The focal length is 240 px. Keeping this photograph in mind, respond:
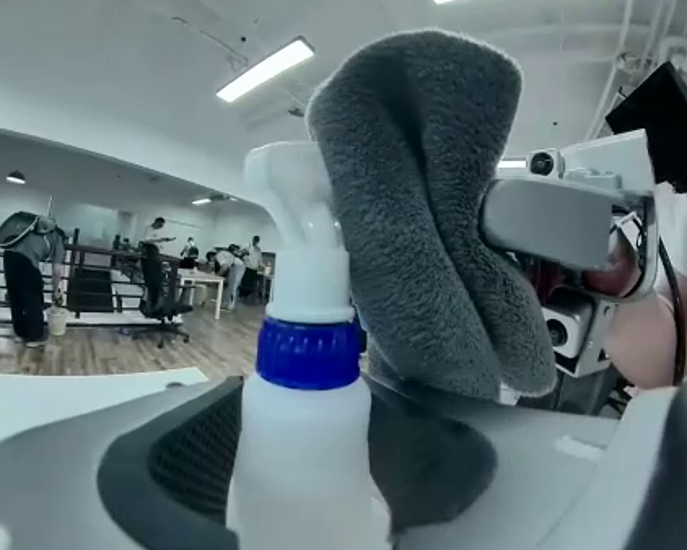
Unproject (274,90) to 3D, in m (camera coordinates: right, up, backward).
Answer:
(-0.840, 2.485, -2.683)

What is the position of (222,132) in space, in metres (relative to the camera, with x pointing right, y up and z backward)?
(-1.832, 2.249, -3.158)

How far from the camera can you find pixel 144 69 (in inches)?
71.19

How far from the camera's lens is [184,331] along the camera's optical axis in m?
2.852

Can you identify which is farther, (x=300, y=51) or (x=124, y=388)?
(x=300, y=51)

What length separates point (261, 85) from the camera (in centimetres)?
260.3

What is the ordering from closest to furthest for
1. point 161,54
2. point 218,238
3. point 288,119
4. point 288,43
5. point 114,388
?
point 114,388 → point 288,43 → point 161,54 → point 288,119 → point 218,238

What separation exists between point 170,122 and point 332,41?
236.2 centimetres

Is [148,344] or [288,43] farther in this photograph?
[148,344]

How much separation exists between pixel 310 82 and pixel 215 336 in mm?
3631

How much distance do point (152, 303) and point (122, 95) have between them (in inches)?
104.35

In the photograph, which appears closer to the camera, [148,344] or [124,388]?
[124,388]

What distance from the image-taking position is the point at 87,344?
159.9 cm

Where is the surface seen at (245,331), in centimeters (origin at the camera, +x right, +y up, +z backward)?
(-149.7, -89.1, -354.0)

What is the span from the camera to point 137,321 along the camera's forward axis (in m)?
2.462

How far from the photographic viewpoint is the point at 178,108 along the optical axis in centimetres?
245.9

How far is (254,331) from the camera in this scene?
3.644 meters

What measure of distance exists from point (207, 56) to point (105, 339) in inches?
137.35

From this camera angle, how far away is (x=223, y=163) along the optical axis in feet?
10.951

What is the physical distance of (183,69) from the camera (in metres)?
2.084

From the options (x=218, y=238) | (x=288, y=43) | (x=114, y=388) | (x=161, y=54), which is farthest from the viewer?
(x=218, y=238)

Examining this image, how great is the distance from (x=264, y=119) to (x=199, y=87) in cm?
112.7

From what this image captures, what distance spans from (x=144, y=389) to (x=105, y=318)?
117.42 inches
